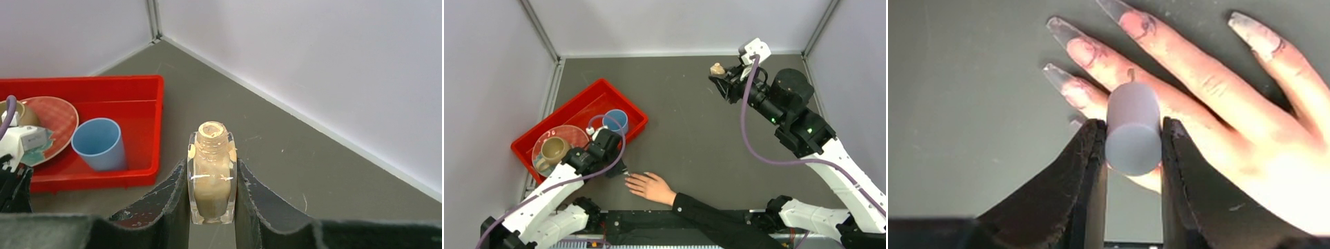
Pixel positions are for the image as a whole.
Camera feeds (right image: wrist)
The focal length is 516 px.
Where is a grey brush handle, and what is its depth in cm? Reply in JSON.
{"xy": [1133, 126], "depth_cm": 13.2}
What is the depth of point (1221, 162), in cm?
22.0
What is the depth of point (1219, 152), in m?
0.218
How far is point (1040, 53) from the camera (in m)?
0.210
